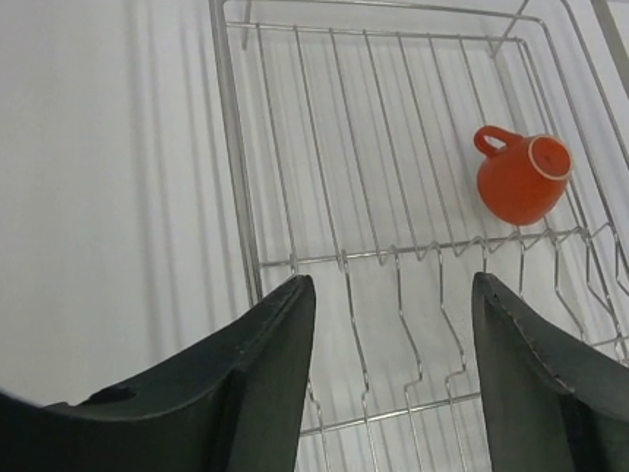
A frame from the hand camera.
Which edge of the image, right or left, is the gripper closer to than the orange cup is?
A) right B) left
B
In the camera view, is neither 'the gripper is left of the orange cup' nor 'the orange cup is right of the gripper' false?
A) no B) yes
B
